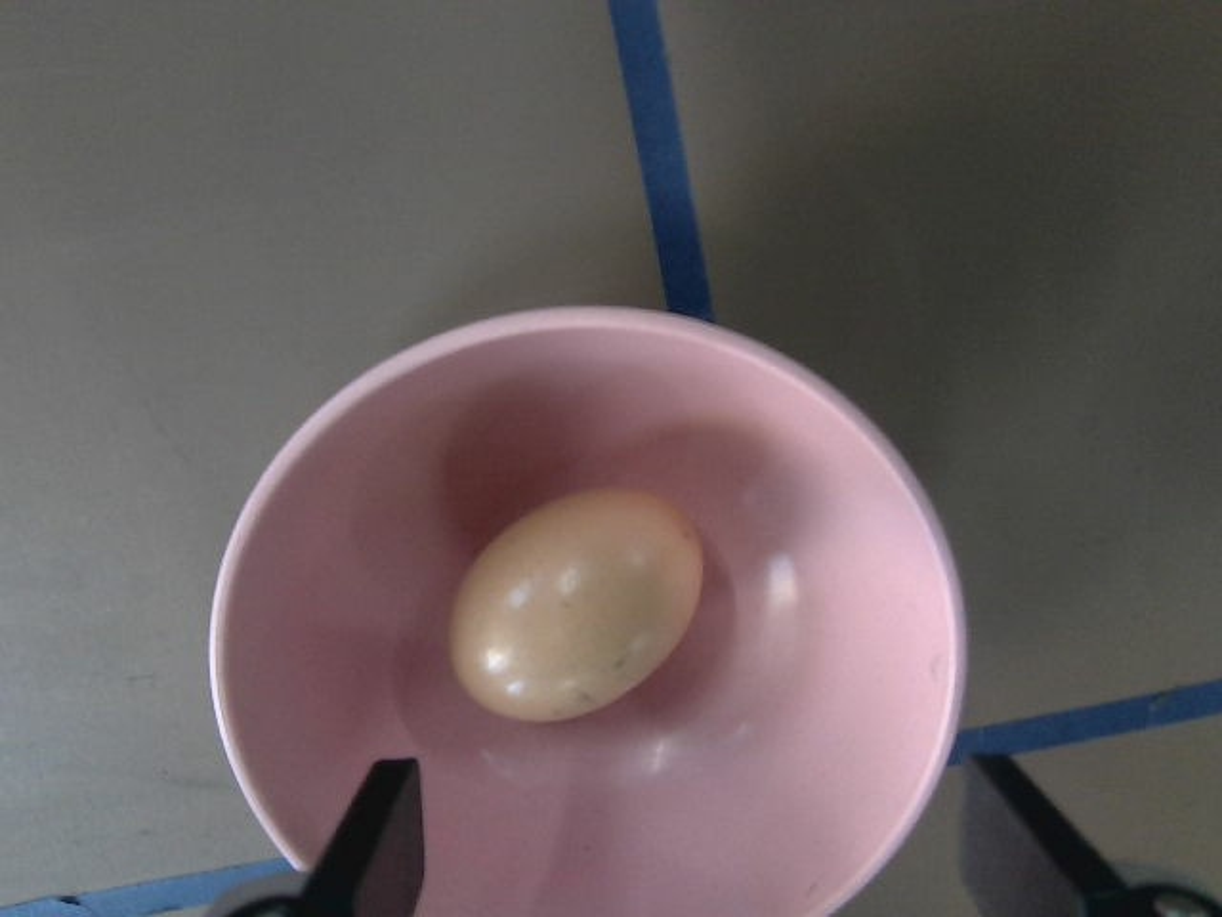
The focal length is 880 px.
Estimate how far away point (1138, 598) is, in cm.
21.8
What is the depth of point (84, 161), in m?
0.188
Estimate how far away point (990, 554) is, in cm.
21.4
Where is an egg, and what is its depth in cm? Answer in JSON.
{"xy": [573, 602], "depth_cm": 17.8}
